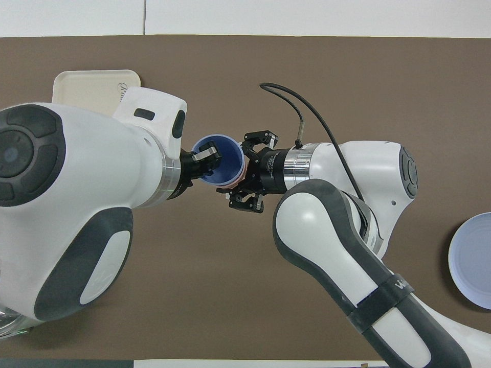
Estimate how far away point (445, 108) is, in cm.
88.2
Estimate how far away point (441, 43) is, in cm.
90.0
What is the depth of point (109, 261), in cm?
29.5
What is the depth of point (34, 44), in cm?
90.8
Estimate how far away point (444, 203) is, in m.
0.850
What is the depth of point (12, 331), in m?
0.695
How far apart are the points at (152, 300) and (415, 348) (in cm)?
68.3
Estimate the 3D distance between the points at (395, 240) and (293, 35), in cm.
57.7
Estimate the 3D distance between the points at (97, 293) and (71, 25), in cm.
88.9
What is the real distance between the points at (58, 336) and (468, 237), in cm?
99.1
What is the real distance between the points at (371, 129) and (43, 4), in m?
0.917
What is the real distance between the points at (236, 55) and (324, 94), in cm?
24.7
